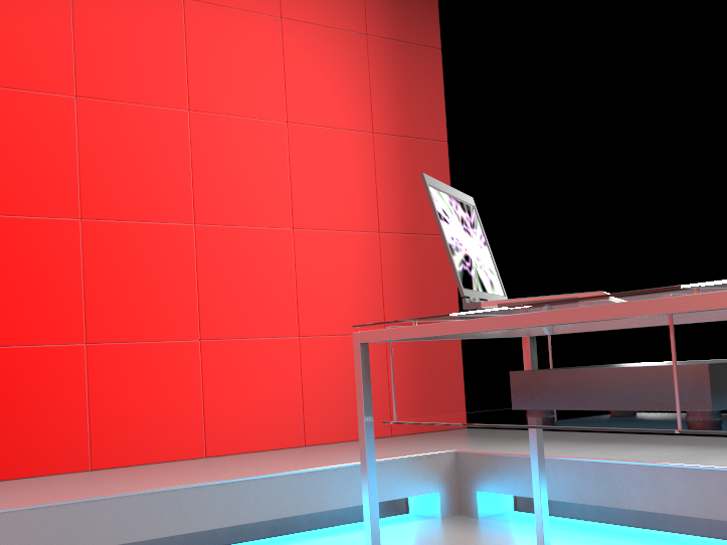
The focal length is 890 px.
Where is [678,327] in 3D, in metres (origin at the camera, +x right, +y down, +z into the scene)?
(1.26, 0.22, 3.64)

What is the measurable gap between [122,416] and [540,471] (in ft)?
6.29

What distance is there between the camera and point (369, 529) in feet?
6.25

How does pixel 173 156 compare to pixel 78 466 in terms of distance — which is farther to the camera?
pixel 173 156

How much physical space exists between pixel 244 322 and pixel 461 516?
1.25 metres

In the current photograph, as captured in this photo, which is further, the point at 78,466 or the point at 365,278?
the point at 365,278

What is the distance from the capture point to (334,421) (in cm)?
412

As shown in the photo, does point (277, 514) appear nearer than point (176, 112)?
Yes

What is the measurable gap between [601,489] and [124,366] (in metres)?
1.88

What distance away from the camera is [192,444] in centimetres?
369

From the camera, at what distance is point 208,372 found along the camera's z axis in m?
3.77

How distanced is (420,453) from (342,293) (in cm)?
108

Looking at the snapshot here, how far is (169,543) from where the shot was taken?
2952 millimetres

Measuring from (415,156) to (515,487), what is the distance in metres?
1.96

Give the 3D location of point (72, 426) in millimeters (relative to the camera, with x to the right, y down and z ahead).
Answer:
(-1132, 601, 3397)

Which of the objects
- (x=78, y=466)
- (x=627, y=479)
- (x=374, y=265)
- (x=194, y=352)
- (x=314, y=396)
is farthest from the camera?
(x=374, y=265)

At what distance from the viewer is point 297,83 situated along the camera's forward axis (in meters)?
4.23

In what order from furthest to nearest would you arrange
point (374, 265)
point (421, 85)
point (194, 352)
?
point (421, 85), point (374, 265), point (194, 352)

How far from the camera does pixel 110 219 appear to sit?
360 cm

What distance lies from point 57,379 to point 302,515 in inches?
42.5

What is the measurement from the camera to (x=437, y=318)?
176cm

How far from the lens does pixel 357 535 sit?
314 centimetres

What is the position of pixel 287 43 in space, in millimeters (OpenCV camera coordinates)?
(-361, -1074, 4226)
